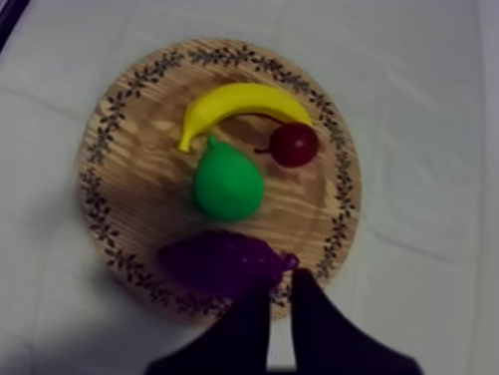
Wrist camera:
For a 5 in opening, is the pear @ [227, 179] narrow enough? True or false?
True.
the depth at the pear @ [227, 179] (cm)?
33.7 cm.
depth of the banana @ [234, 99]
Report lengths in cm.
37.1 cm.
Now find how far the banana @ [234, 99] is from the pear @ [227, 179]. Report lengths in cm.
8.7 cm.
